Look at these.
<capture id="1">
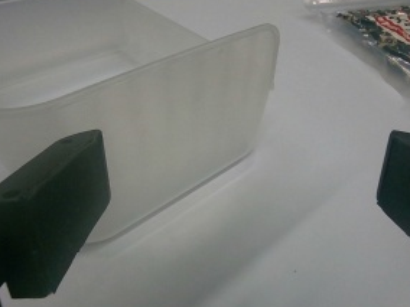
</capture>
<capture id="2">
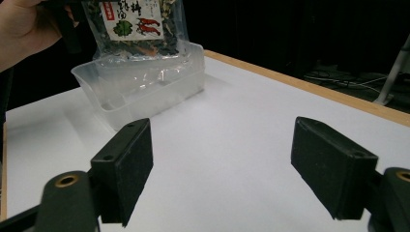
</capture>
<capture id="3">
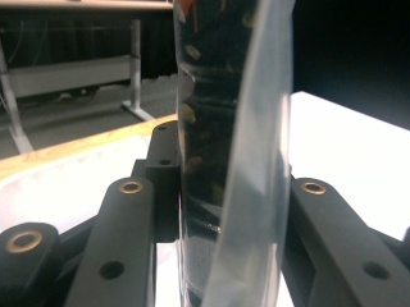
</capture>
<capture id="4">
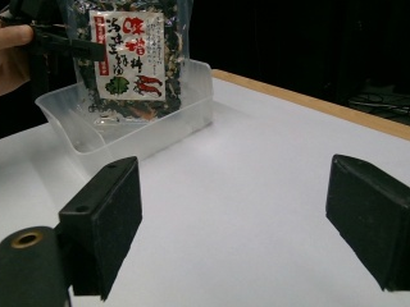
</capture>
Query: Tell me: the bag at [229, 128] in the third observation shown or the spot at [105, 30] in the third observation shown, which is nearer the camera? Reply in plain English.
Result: That would be the bag at [229, 128] in the third observation shown.
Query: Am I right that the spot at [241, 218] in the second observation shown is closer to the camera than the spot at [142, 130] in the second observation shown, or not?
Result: No
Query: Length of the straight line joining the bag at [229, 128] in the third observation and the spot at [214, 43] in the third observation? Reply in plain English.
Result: About 0.8 inches, straight-line.
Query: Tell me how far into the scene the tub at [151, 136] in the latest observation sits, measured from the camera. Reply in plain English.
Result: It's about 15.1 inches away.
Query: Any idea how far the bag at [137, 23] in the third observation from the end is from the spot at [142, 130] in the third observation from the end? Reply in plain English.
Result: Approximately 13.2 inches.
